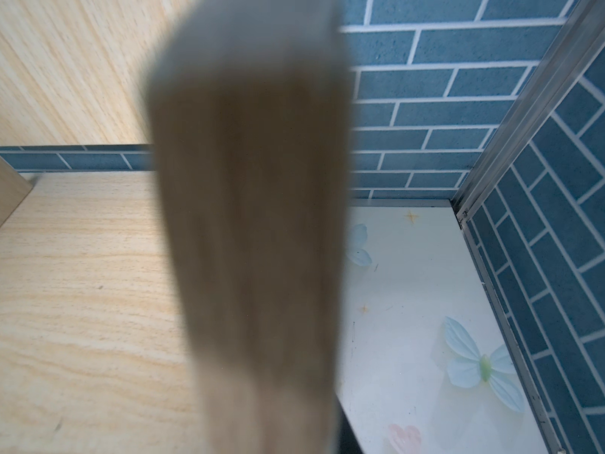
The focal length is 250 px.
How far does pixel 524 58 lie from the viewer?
13.96 inches

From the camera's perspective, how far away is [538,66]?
0.36 metres

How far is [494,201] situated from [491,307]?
178mm

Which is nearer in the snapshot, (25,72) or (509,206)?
(25,72)

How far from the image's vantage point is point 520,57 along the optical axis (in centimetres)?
35.3

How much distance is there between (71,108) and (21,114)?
0.03 metres

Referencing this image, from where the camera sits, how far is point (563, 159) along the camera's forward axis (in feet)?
1.17

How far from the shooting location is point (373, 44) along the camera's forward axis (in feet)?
1.09

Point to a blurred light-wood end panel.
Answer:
(245, 216)

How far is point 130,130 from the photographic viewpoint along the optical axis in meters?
0.14

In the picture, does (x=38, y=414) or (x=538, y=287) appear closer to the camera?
(x=38, y=414)

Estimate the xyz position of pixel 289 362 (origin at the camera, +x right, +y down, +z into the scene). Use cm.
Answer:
(-0.4, 3.3, 6.6)

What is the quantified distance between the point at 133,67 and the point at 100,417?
0.14m

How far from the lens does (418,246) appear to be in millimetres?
462

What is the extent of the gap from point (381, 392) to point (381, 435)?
42mm

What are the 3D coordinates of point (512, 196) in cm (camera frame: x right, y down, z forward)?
(33.7, -4.6, 44.1)

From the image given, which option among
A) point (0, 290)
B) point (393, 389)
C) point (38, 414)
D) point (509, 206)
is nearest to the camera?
point (38, 414)

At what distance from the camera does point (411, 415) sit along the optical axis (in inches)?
12.63
